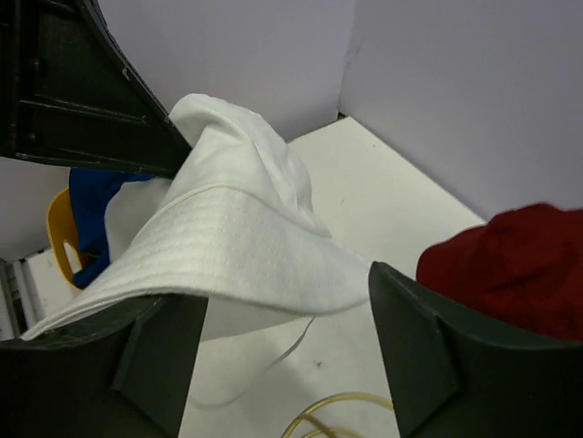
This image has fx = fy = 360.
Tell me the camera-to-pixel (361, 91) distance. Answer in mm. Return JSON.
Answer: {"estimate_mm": 779}
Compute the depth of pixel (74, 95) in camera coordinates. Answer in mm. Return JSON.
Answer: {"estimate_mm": 155}
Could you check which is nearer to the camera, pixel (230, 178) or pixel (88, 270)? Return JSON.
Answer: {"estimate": "pixel (230, 178)"}
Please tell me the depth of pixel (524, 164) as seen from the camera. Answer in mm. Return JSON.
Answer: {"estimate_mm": 560}
